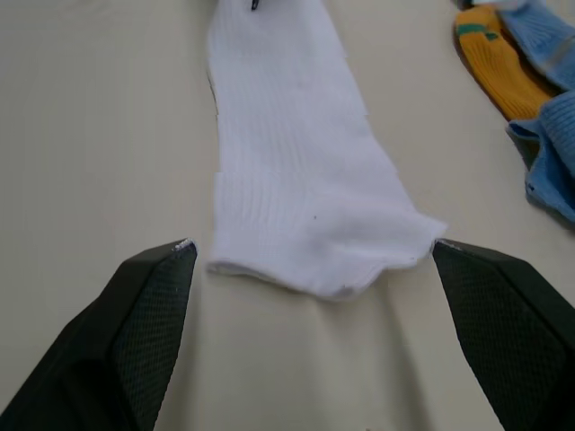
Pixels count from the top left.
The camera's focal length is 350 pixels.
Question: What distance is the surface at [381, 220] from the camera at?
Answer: 135 mm.

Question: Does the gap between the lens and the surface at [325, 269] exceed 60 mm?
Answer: Yes.

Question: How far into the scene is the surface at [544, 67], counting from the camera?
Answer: 248 mm.

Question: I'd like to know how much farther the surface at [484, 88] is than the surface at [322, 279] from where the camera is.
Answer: 110 mm.

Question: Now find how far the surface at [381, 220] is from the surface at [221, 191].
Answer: 62 mm.

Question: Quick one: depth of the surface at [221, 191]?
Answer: 133 mm.

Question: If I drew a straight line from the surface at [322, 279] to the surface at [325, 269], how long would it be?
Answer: 4 mm.

